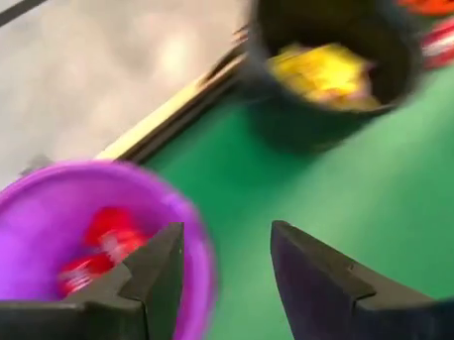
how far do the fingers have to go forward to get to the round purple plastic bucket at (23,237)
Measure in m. Something like 0.120 meters.
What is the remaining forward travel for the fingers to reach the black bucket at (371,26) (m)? About 0.286 meters, forward only.
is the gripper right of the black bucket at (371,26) No
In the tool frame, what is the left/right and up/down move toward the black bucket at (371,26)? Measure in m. In the tool frame, pointing the fingers straight at the black bucket at (371,26) calls for a shift of 0.172 meters to the right and 0.096 meters up.
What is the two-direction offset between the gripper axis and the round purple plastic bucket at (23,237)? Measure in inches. To line the gripper up with the round purple plastic bucket at (23,237) in its own frame, it should move 5.9 inches to the left and 2.7 inches down.
